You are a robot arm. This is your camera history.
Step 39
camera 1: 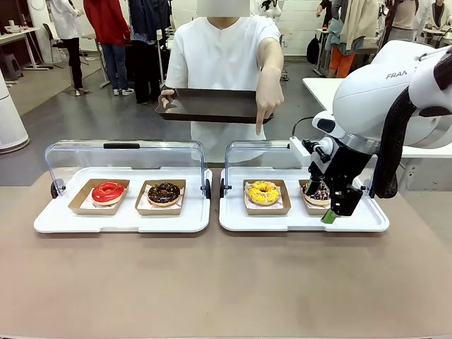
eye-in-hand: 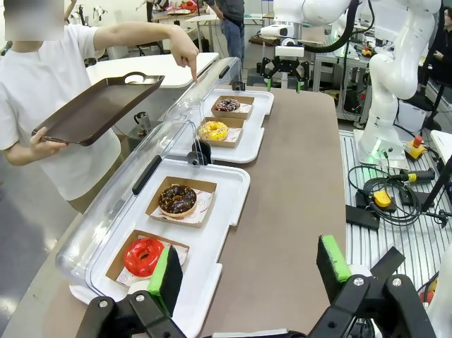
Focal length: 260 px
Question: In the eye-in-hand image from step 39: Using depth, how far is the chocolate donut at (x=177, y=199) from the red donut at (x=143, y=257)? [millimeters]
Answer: 167 mm

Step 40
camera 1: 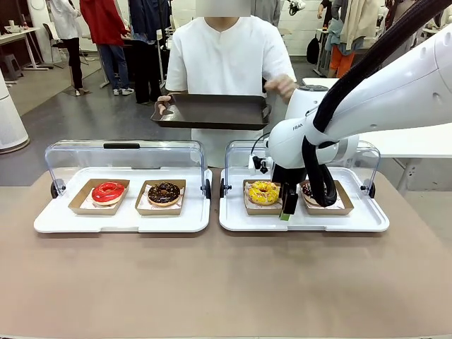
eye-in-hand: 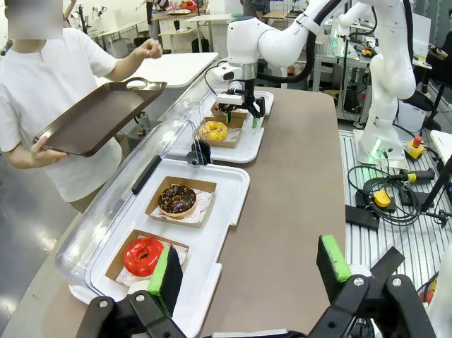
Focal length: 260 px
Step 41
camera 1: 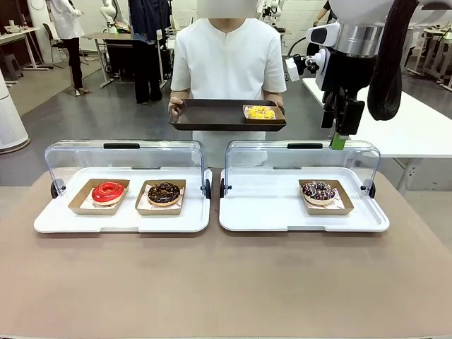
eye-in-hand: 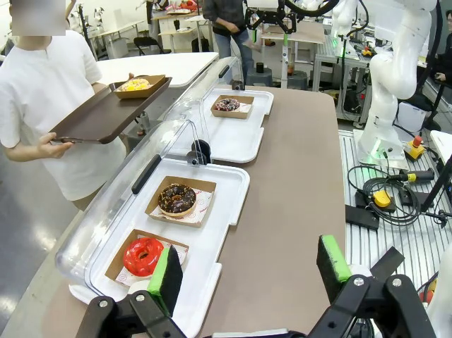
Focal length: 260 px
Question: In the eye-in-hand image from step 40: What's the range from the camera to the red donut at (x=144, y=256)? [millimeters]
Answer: 493 mm

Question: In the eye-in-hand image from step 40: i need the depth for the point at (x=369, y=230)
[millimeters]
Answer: 691 mm

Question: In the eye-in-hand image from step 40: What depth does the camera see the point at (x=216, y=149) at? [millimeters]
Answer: 780 mm

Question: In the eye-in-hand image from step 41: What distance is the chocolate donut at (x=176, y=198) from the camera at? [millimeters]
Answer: 604 mm

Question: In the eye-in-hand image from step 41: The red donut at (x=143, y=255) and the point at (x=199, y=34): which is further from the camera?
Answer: the point at (x=199, y=34)

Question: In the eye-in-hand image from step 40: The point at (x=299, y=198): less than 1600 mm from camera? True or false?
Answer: true

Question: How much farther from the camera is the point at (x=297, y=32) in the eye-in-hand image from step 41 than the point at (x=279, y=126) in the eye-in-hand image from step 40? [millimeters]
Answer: 1303 mm

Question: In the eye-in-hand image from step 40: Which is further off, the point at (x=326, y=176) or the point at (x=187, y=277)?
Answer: the point at (x=326, y=176)

